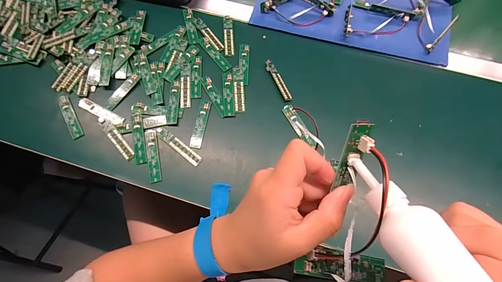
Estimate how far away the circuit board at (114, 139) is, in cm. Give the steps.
Edges: (99, 117), (132, 158)
True size: about 8.3 cm
Size in pixels = sqrt((132 - 99)^2 + (158 - 117)^2) = 53 px
Focal length: about 260 px
Distance = focal length * true size / size in pixels = 260 * 8.3 / 53 = 40.7 cm
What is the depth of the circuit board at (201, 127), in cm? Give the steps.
Edges: (206, 100), (194, 148)
True size: about 8.0 cm
Size in pixels = sqrt((206 - 194)^2 + (148 - 100)^2) = 49 px
Distance = focal length * true size / size in pixels = 260 * 8.0 / 49 = 42.4 cm
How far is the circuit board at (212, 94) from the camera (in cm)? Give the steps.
Edges: (201, 78), (224, 115)
True size: about 7.4 cm
Size in pixels = sqrt((224 - 201)^2 + (115 - 78)^2) = 44 px
Distance = focal length * true size / size in pixels = 260 * 7.4 / 44 = 43.7 cm
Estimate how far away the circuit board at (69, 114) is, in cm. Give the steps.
Edges: (61, 95), (78, 138)
True size: about 7.6 cm
Size in pixels = sqrt((78 - 61)^2 + (138 - 95)^2) = 46 px
Distance = focal length * true size / size in pixels = 260 * 7.6 / 46 = 43.0 cm
